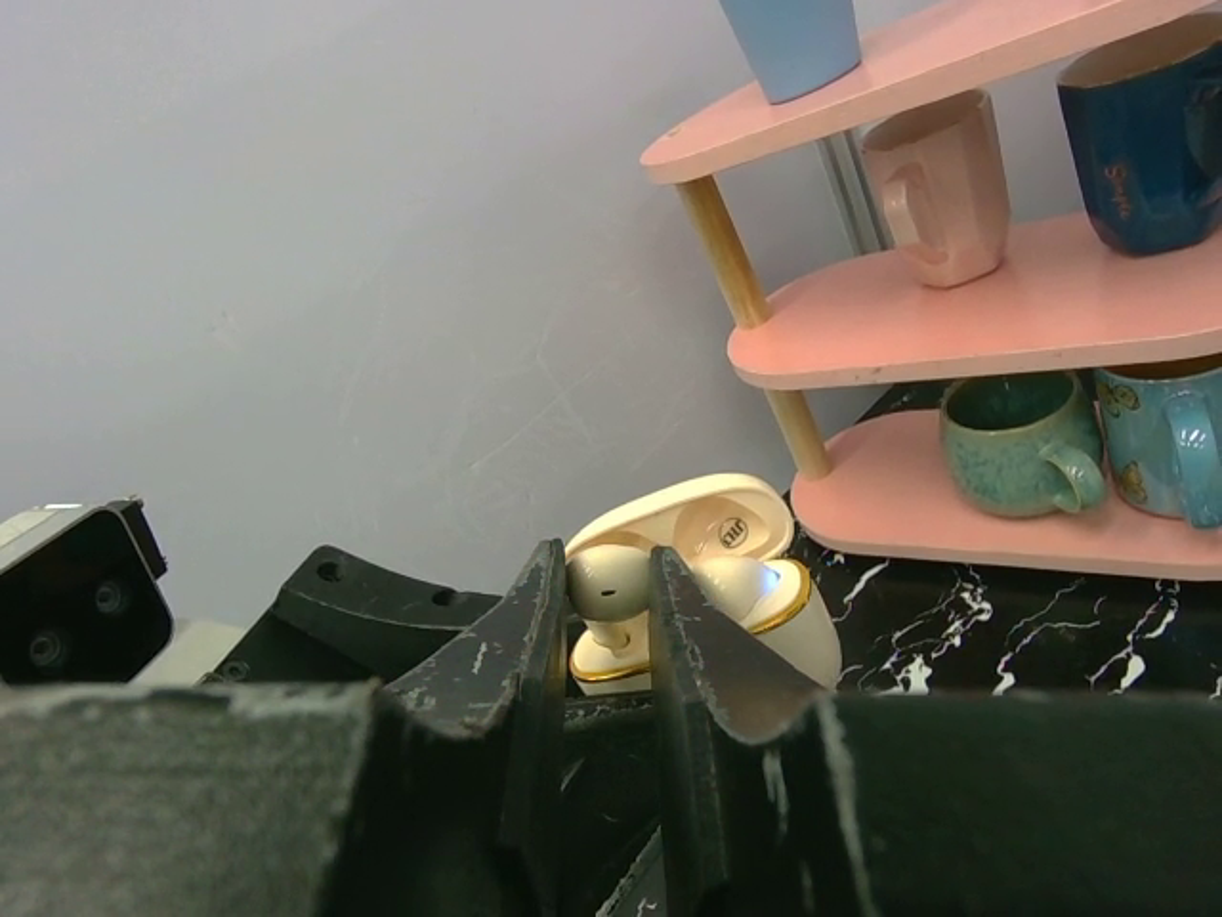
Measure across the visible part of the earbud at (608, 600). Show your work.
True span: about 2.1 cm
Endpoints: (608, 545), (608, 646)
Apparent span = 646 - 545 = 101 px
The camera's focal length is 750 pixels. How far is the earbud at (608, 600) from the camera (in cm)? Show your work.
Distance = focal length * true span / apparent span = 750 * 2.1 / 101 = 15.6 cm
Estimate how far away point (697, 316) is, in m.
0.71
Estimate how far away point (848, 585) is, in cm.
61.6
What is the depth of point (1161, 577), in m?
0.48
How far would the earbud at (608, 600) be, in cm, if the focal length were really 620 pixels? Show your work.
Distance = focal length * true span / apparent span = 620 * 2.1 / 101 = 12.9 cm
